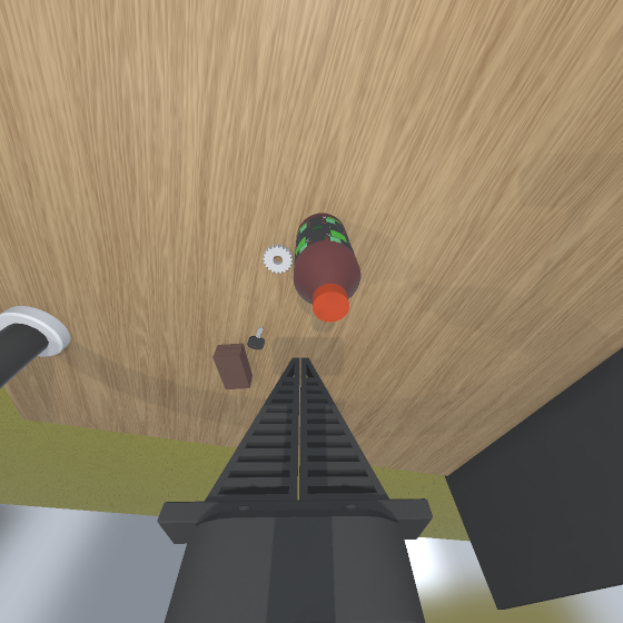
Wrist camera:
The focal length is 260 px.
Question: Estimate the distance between the camera and the key at pixel 256,340.
A. 19.6 centimeters
B. 29.3 centimeters
C. 43.8 centimeters
Answer: C. 43.8 centimeters

Question: Estimate the distance between the camera and the block at pixel 233,366.
A. 26.1 centimeters
B. 43.4 centimeters
C. 72.3 centimeters
D. 15.7 centimeters
Answer: B. 43.4 centimeters

Question: Estimate the distance between the camera and the bottle at pixel 325,266.
A. 31.4 centimeters
B. 15.9 centimeters
C. 22.3 centimeters
D. 44.2 centimeters
Answer: C. 22.3 centimeters

Question: Estimate the distance between the camera and the point at 50,260.
A. 63.2 centimeters
B. 19.5 centimeters
C. 35.1 centimeters
D. 113.6 centimeters
Answer: C. 35.1 centimeters

Question: Estimate the distance between the camera and the gear at pixel 275,264.
A. 35.1 centimeters
B. 16.7 centimeters
Answer: A. 35.1 centimeters

Question: Estimate the distance between the camera and the point at 572,197.
A. 31.6 centimeters
B. 14.2 centimeters
C. 21.2 centimeters
Answer: A. 31.6 centimeters

Question: Give me the range from the camera to the point at 496,303.
A. 19.0 centimeters
B. 4.2 centimeters
C. 40.5 centimeters
D. 8.9 centimeters
Answer: C. 40.5 centimeters

